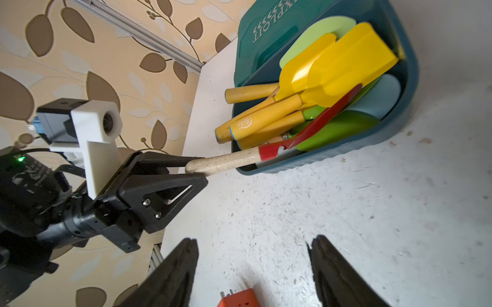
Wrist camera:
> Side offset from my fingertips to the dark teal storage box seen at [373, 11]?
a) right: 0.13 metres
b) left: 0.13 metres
a
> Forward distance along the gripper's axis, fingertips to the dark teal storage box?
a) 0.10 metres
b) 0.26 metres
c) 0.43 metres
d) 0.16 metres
d
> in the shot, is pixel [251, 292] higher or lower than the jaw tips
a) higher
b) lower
b
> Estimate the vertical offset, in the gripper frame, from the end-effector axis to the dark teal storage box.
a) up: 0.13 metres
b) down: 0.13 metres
a
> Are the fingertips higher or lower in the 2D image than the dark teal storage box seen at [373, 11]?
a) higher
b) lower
b
